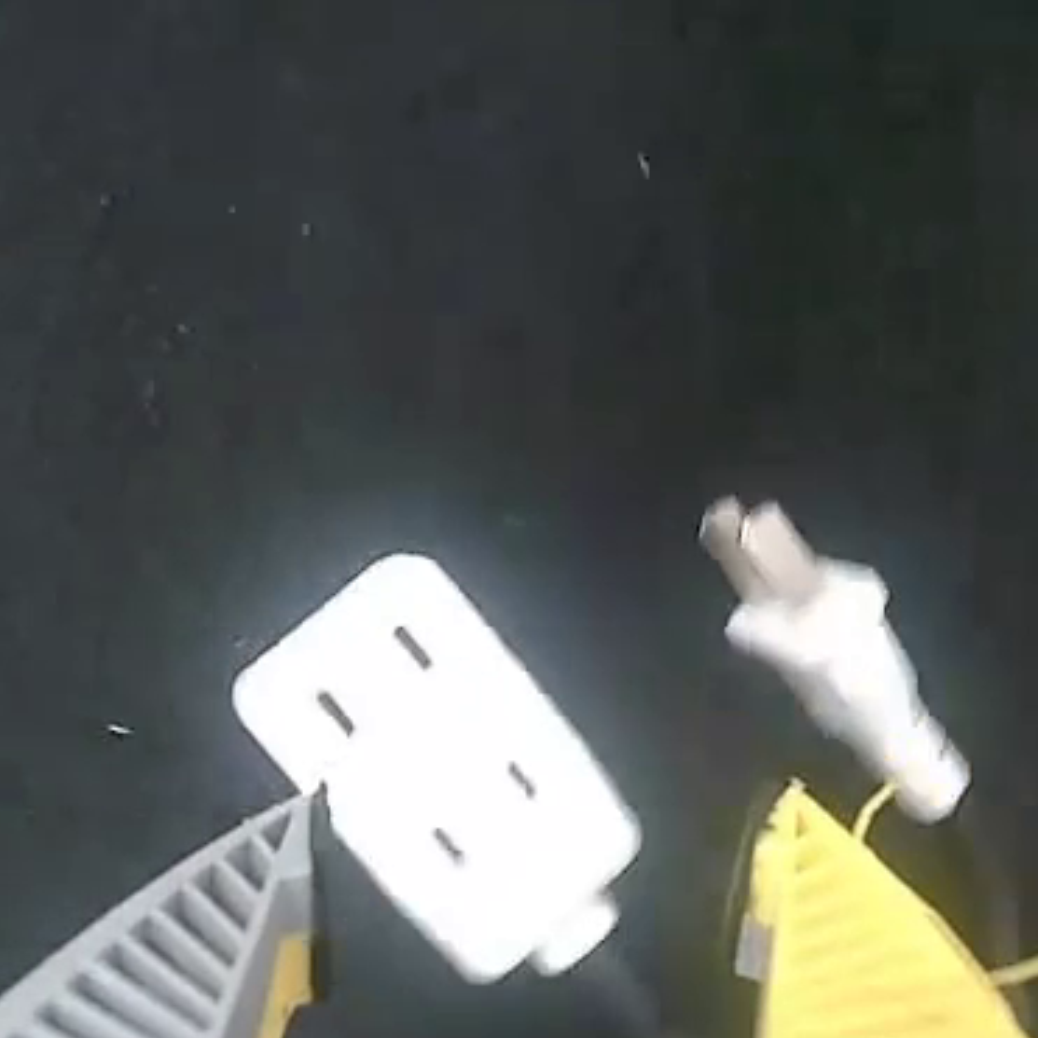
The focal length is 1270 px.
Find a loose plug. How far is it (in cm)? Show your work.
Pixel: (837, 653)
Edges: (706, 514), (967, 763)
Span in pixels = √((967 − 706)² + (763 − 514)²) = 361 px
True span ≈ 5.6 cm
Distance from the camera = focal length × true span / span in pixels = 1270 × 5.6 / 361 = 19.7 cm
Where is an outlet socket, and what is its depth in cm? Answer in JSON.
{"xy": [432, 765], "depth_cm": 17.9}
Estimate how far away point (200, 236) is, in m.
0.18
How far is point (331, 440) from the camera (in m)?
0.18
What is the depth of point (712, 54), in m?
0.19
